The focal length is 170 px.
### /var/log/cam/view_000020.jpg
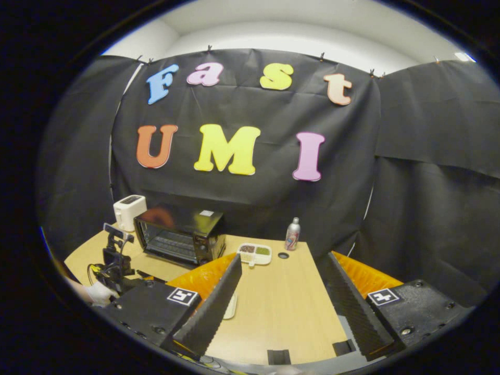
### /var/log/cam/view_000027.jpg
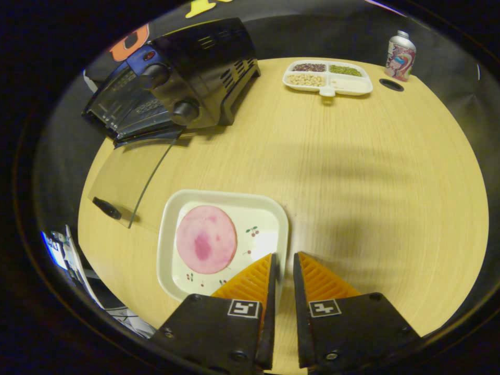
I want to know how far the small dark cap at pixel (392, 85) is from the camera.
18.2 cm.

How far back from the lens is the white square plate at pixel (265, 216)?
The white square plate at pixel (265, 216) sits about 16.2 cm away.

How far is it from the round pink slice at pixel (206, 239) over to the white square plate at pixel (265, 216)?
It's about 7.0 cm.

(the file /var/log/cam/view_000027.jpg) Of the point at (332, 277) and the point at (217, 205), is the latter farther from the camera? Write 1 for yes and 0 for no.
1

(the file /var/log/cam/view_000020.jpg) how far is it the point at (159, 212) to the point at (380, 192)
My estimate is 113.2 cm.

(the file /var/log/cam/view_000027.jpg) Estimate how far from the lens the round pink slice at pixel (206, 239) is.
Estimated at 17.0 cm.

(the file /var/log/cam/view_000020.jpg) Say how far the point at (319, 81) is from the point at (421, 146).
Around 75.7 cm, point to point.

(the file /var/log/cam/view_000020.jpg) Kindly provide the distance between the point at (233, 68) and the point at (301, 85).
Roughly 46.4 cm.

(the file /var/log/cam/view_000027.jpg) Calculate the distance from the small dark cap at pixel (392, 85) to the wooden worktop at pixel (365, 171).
The distance is about 27.8 cm.

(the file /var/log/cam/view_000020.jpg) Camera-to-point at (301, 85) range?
Around 81.2 cm.

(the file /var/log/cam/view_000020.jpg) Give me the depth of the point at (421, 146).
The point at (421, 146) sits about 42.9 cm away.

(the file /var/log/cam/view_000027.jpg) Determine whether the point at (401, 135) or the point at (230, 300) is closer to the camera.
The point at (230, 300) is closest.

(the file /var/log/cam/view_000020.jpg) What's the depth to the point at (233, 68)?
About 83.1 cm.

